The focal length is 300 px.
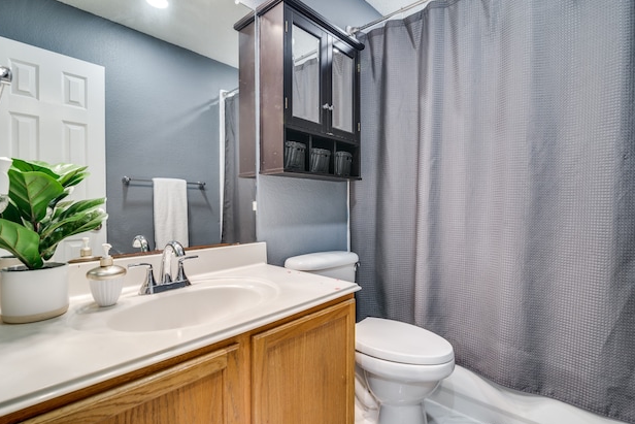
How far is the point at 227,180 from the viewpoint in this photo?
1255 millimetres

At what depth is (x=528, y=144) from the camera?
1.23 m

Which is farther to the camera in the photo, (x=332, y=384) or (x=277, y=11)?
(x=277, y=11)

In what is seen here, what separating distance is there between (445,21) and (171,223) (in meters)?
1.55

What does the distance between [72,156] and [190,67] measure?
519 mm

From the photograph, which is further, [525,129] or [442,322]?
[442,322]

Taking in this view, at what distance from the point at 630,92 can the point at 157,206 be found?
1.71 meters

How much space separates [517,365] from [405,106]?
1305 mm

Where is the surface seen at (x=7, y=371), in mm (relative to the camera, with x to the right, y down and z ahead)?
(-515, 266, 492)

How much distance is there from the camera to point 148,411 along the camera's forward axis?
0.55m

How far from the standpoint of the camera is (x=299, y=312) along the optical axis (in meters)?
0.83

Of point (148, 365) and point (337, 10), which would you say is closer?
point (148, 365)

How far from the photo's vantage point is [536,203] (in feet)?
4.00

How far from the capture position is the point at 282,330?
78 cm

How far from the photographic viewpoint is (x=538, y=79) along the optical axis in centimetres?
122

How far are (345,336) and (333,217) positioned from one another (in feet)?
2.85

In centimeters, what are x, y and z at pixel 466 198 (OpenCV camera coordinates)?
(70, -6, 140)

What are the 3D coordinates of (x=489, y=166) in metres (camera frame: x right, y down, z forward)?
(0.77, -0.20, 1.33)

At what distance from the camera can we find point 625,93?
1.05 meters

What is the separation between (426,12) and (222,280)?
157 cm

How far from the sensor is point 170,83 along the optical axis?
3.55 feet

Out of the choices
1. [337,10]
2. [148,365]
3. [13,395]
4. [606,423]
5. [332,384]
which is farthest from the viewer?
[337,10]

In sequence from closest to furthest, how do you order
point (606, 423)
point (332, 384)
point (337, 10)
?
point (332, 384) → point (606, 423) → point (337, 10)
